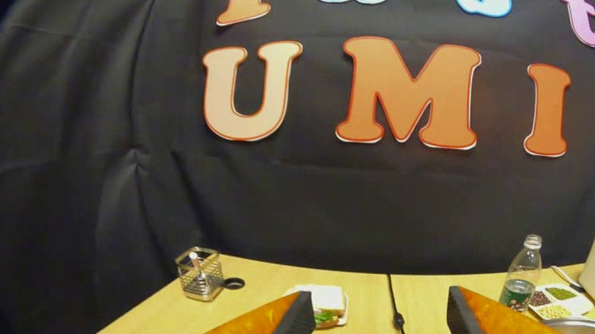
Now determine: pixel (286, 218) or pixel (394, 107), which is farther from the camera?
Pixel (286, 218), I'd say.
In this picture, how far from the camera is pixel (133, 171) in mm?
Around 797 mm.
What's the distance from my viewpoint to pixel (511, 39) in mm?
Roughly 557 mm from the viewpoint.
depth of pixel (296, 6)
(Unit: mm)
Depth: 750 mm.
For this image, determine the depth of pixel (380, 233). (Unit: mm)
Close to 703 mm.
